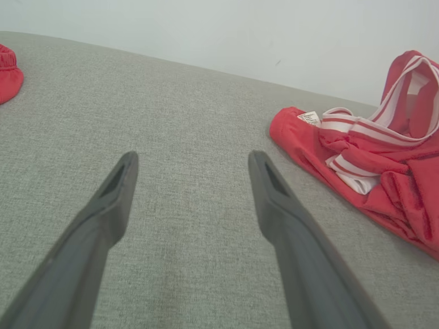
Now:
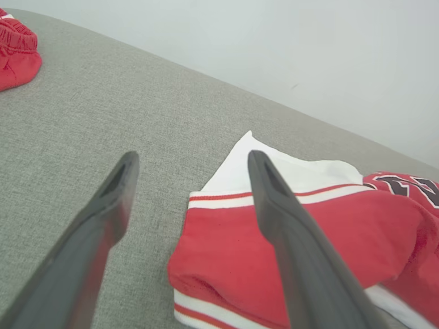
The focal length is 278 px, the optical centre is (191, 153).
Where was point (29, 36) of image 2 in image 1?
[7, 53]
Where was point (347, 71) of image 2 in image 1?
[325, 38]
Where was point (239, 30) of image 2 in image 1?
[212, 16]
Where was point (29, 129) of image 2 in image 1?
[21, 139]
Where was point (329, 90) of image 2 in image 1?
[311, 60]
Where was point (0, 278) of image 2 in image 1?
[14, 276]
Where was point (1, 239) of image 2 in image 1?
[9, 242]
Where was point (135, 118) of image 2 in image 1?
[120, 114]
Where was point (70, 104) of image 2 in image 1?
[56, 111]
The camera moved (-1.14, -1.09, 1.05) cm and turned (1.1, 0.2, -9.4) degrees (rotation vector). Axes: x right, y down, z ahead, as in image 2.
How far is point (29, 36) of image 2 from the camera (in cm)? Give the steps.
Same point in image 1: (7, 53)
Lens distortion: too large to triangulate
Estimated depth ≈ 27.8 cm
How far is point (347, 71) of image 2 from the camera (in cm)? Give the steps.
Same point in image 1: (325, 38)
Lens distortion: small
Without the rotation = (325, 38) rotated by (-1.1, -0.2, 9.4) degrees = (339, 67)
Shift in x = 339 − 347 = -8 px, too small to triangulate
Estimated depth ≈ 62.1 cm
